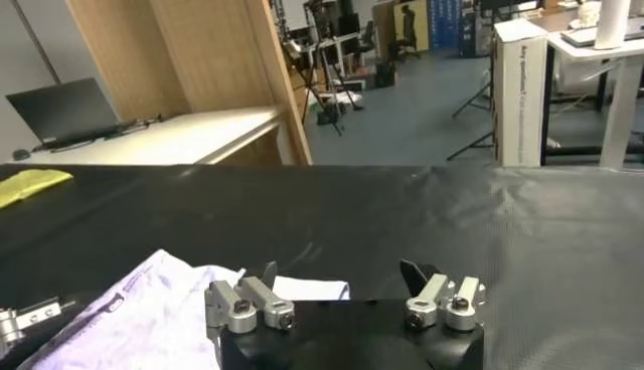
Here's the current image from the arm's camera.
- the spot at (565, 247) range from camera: 33.7 cm
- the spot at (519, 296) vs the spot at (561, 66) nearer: The spot at (519, 296)
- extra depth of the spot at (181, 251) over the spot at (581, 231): 13.5 cm
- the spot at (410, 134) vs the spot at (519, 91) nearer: The spot at (519, 91)
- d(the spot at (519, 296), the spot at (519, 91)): 95.2 cm
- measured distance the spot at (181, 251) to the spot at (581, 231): 50.7 cm
